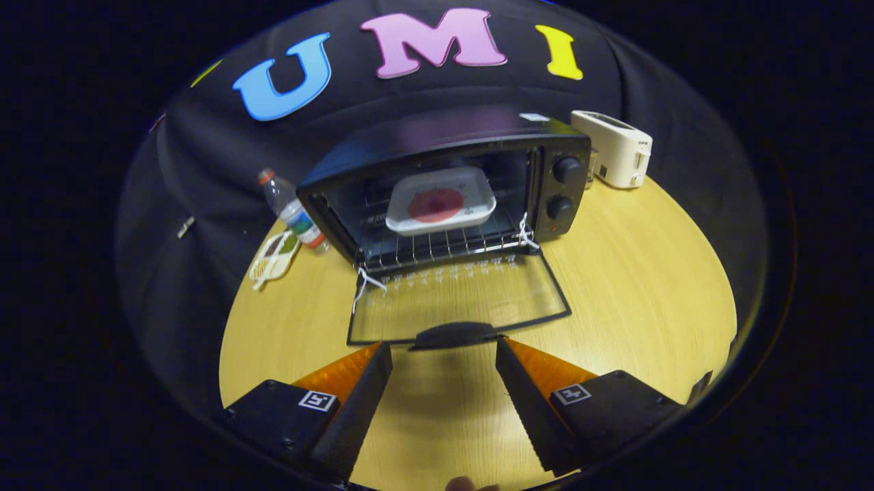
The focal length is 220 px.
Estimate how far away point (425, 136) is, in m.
0.217
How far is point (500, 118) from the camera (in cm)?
24.1
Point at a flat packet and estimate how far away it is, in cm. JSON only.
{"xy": [274, 259], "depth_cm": 42.8}
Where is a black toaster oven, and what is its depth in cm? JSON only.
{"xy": [450, 191], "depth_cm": 33.6}
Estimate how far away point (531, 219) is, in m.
0.284
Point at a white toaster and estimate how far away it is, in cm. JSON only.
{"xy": [614, 148], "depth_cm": 31.5}
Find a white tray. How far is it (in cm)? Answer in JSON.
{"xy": [471, 217], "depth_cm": 28.5}
